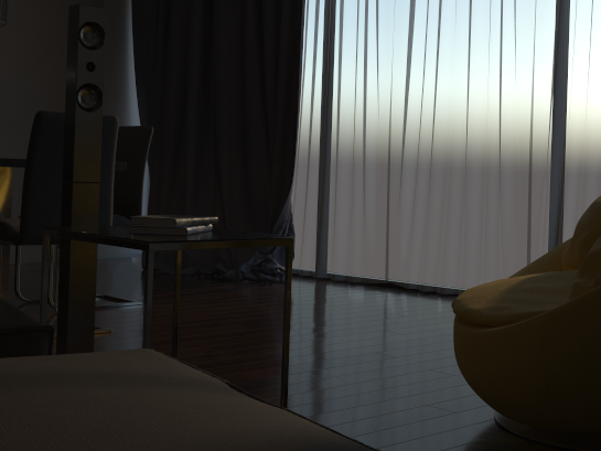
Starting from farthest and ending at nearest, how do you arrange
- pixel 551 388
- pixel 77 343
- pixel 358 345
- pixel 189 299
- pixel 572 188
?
pixel 189 299 → pixel 572 188 → pixel 358 345 → pixel 77 343 → pixel 551 388

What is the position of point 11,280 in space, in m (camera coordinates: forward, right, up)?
(6.47, -1.77, -0.33)

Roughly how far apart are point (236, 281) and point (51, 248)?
1690 mm

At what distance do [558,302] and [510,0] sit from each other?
3.40 meters

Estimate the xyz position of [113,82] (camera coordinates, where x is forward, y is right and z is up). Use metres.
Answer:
(7.95, -1.45, 1.14)

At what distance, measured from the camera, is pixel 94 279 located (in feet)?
11.1

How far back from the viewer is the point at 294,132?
6.79 metres

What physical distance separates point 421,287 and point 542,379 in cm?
372

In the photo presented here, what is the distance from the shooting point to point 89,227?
3009 millimetres

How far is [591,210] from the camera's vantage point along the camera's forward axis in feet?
10.5

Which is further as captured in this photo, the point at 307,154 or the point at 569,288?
the point at 307,154

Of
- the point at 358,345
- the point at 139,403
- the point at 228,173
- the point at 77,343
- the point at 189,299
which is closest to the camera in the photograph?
the point at 139,403

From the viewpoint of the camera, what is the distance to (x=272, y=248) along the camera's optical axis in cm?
682

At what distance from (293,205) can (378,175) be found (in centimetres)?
79

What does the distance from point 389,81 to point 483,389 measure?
12.8ft

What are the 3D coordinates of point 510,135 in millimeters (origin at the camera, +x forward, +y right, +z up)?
(5615, 1231, 531)

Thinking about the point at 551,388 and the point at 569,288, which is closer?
the point at 551,388

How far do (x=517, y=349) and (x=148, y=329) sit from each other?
3.05 feet

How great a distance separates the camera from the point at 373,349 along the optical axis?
419 centimetres

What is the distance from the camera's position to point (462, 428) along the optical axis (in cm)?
290

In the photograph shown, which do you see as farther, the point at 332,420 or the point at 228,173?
the point at 228,173

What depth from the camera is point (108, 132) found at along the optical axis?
14.6 feet

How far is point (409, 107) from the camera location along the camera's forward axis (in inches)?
241
